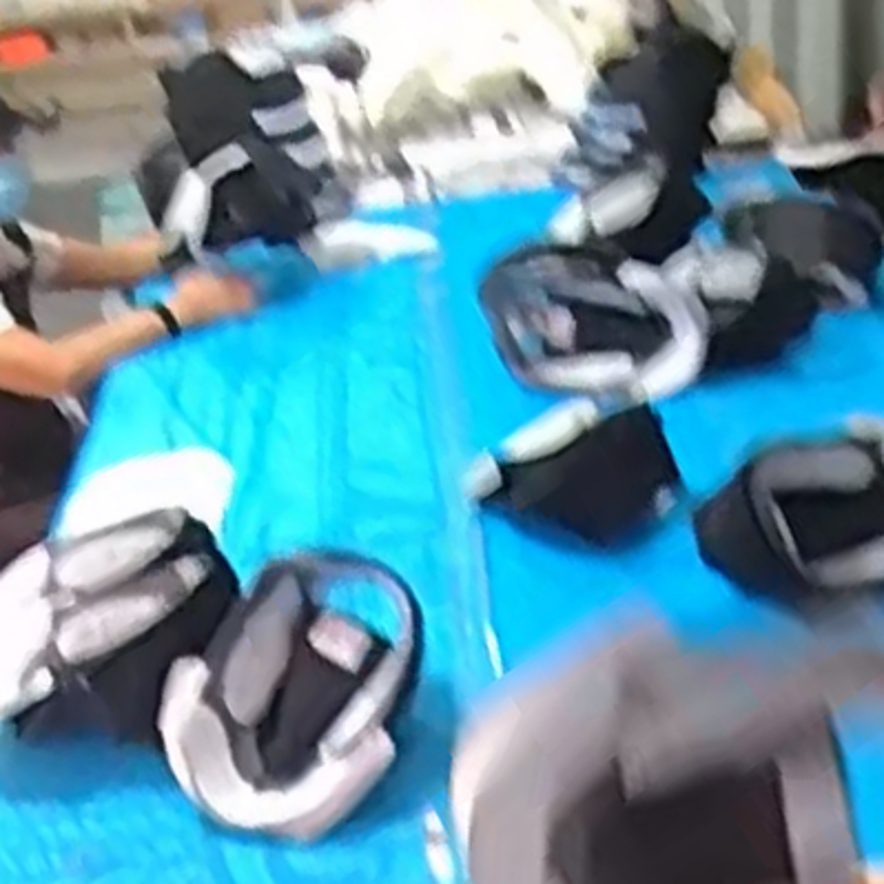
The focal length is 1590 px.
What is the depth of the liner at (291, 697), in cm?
143.2
